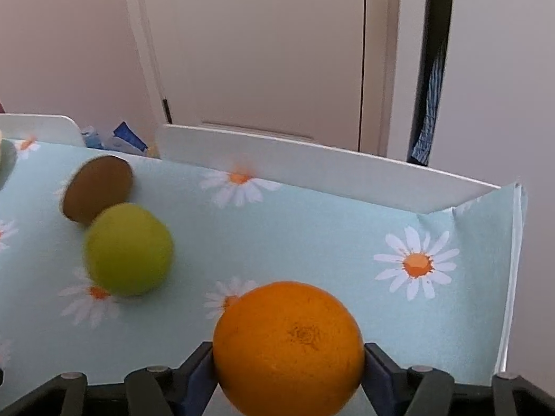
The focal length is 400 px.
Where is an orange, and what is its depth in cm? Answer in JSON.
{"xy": [288, 346], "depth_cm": 11.8}
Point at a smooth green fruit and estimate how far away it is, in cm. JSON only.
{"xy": [127, 243], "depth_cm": 20.5}
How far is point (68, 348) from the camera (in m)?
0.213
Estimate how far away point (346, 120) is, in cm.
118.8
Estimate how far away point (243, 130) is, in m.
1.378
